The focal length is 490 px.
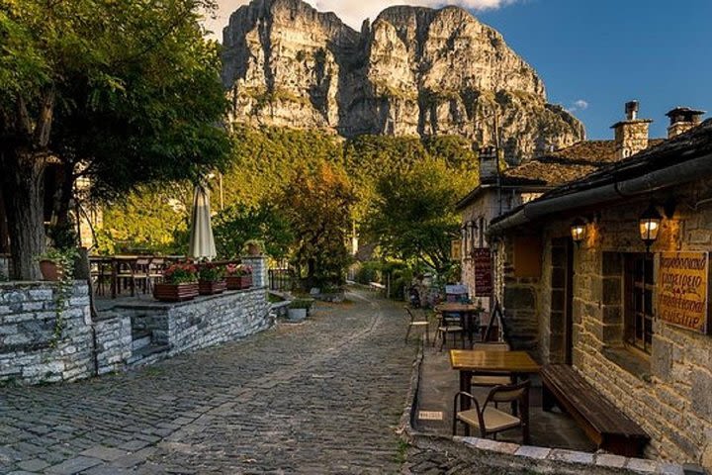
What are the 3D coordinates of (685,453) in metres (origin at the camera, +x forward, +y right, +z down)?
(3.29, 2.22, 1.45)

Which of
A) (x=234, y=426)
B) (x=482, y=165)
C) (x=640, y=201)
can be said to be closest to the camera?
(x=640, y=201)

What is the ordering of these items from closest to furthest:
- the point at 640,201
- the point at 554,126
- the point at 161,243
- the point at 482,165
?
the point at 640,201 < the point at 482,165 < the point at 161,243 < the point at 554,126

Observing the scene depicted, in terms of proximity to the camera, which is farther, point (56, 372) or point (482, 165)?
point (482, 165)

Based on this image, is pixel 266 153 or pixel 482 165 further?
pixel 266 153

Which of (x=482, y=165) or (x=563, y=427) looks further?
(x=482, y=165)

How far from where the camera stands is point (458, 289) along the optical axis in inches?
583

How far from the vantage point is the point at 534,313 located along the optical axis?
326 inches

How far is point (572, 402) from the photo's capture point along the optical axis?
451 centimetres

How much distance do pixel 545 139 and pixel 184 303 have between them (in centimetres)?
5122

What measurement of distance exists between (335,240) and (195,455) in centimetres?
2175

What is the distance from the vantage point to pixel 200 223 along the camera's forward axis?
12.0 metres

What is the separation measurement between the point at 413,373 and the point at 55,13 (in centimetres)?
736

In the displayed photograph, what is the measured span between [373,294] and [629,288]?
25018mm

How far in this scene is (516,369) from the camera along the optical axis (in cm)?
518

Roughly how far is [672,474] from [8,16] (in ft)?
27.6

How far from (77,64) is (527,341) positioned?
8390 mm

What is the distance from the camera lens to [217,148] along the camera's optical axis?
1046 centimetres

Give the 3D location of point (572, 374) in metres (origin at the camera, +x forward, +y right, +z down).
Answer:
(5.54, 2.44, 1.55)

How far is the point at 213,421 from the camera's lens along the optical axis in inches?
206

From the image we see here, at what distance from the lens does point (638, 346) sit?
4.64 meters

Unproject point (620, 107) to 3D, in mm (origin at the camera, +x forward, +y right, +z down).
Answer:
(12086, 6535, -3212)

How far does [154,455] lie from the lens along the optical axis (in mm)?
4215
